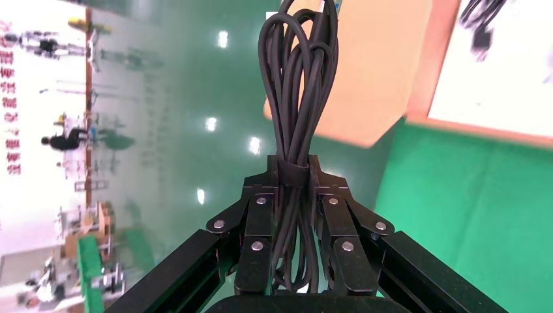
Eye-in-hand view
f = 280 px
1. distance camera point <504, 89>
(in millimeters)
about 279 mm
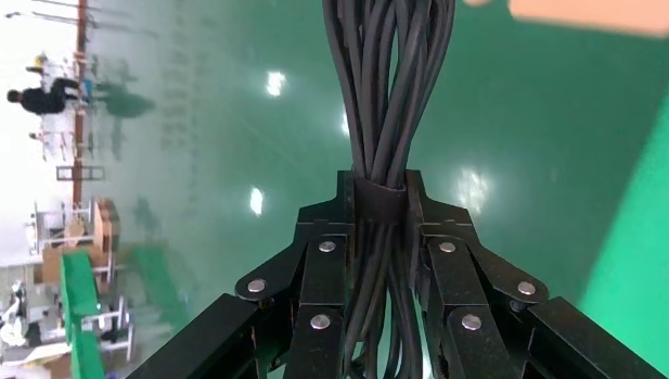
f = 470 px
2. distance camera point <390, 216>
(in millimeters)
about 153 mm
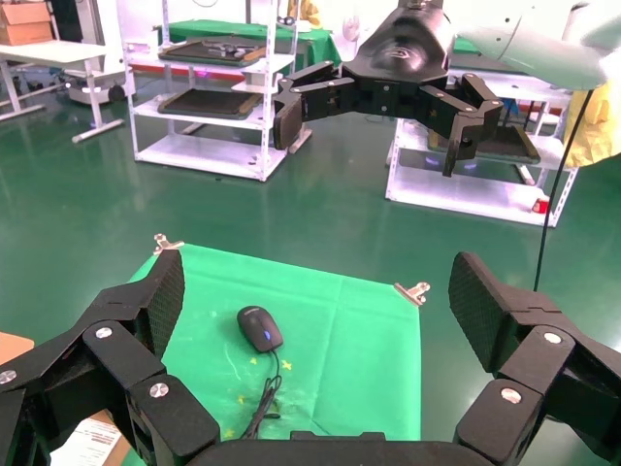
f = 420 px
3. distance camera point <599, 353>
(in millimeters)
about 103 mm
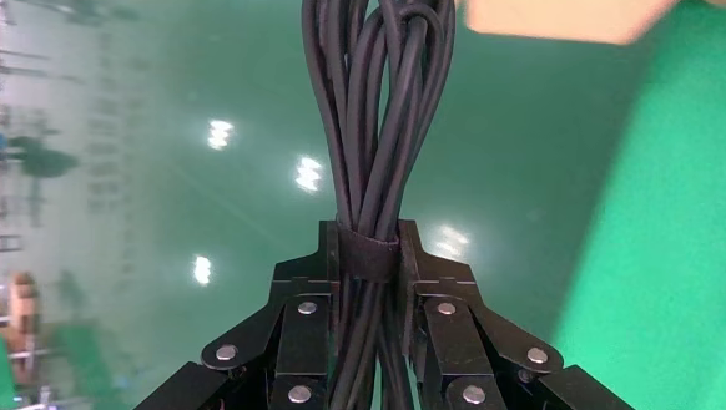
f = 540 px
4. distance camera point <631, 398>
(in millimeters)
about 438 mm
